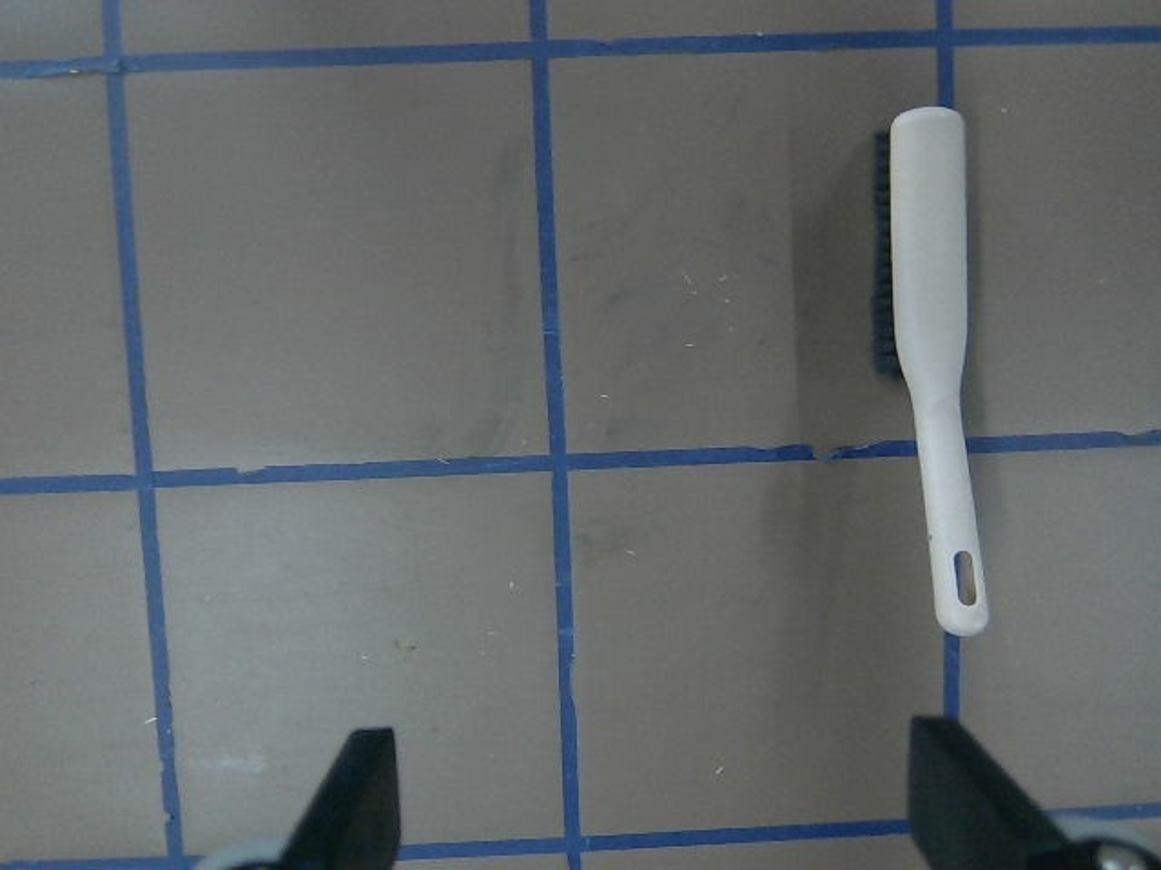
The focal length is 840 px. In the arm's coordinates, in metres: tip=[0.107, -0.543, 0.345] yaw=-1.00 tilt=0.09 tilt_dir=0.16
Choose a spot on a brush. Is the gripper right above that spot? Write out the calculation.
Brush: at (920, 200)
Spot straight below the gripper: (588, 525)
Offset right in the image: about 0.177 m
Offset up in the image: about 0.174 m
Image right, in the arm's axes = (cos(yaw), sin(yaw)) = (cos(-1.00), sin(-1.00)) = (0.540, -0.841)
Image up, in the arm's axes = (-sin(yaw), cos(yaw)) = (0.841, 0.540)
Move = offset right * image right + offset up * image up = 0.177 * (0.540, -0.841) + 0.174 * (0.841, 0.540) = (0.242, -0.055) m
Goal = tip + move = (0.107, -0.543) + (0.242, -0.055) = (0.349, -0.598) m
Length of the move = sqrt(0.242^2 + (-0.055)^2) = 0.248 m
Lined up (within 0.02 m)? 0.248 >= 0.02, so no
